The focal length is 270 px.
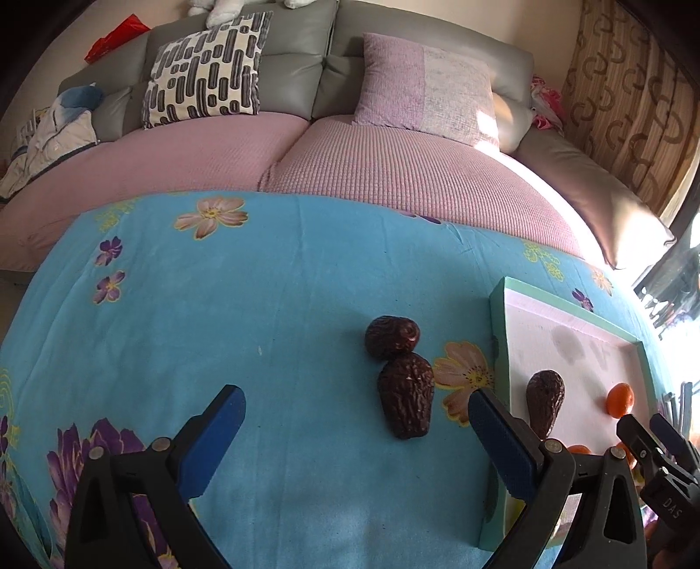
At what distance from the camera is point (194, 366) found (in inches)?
6.46

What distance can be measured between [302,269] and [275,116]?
648 millimetres

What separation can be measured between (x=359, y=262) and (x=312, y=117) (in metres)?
0.734

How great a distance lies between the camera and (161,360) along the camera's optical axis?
0.525 feet

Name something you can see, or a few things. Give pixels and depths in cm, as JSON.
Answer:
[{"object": "blue floral cloth", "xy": [219, 306], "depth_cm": 19.6}, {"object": "tray", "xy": [499, 332], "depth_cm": 19.9}]

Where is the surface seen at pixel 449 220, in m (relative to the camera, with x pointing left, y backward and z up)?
(-0.136, -0.357, 0.127)

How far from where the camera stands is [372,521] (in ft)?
0.405

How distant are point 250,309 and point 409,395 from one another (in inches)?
5.27

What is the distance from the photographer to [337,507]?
0.127 meters

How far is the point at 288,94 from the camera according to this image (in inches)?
23.98

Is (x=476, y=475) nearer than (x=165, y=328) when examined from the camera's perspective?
Yes

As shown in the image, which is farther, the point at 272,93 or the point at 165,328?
the point at 272,93

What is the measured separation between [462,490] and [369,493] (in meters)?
0.064

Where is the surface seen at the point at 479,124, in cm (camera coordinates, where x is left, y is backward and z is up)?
(-32.4, -52.3, 47.9)

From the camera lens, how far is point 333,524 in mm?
119

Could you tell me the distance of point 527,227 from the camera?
1.247 ft

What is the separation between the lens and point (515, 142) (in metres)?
0.678

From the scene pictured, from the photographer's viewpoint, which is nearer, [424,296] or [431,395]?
[431,395]
